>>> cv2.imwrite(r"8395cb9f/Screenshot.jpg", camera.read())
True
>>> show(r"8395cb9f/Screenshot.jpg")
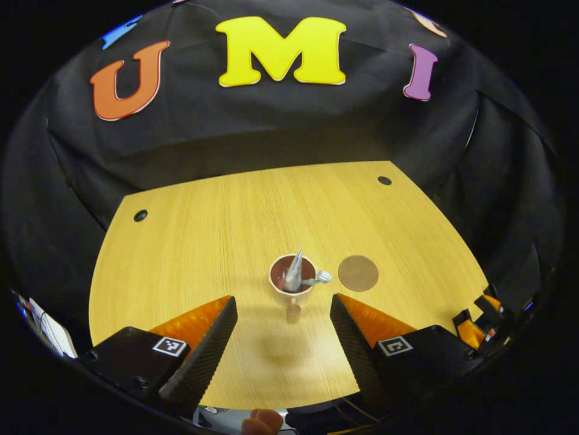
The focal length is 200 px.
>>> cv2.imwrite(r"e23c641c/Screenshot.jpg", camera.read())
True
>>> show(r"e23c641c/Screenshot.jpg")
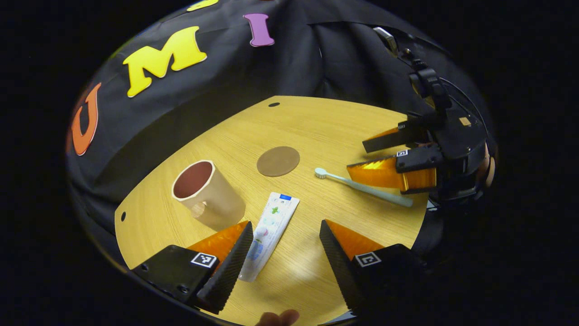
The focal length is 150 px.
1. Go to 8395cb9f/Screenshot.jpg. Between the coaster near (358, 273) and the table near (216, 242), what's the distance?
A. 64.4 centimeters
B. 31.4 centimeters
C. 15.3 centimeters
B
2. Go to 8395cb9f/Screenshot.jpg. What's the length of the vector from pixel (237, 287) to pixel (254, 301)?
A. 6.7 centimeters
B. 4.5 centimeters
B
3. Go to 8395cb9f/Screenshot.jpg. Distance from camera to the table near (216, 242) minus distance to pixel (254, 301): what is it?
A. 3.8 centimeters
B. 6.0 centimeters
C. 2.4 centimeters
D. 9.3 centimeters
D
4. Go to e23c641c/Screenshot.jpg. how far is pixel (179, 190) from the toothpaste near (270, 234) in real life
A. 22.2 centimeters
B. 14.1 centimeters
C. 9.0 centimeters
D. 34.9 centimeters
B
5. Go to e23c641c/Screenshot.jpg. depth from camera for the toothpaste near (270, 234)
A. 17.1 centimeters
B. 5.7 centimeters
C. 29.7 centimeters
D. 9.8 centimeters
A
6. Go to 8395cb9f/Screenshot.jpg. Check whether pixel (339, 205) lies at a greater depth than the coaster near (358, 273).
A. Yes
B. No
A
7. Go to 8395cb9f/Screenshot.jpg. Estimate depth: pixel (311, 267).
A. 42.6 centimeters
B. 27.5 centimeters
B
